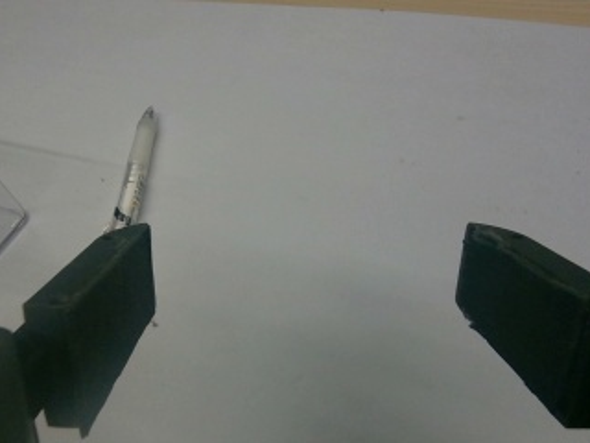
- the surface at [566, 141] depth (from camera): 23 cm
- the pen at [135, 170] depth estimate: 21 cm
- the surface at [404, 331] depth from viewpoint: 16 cm
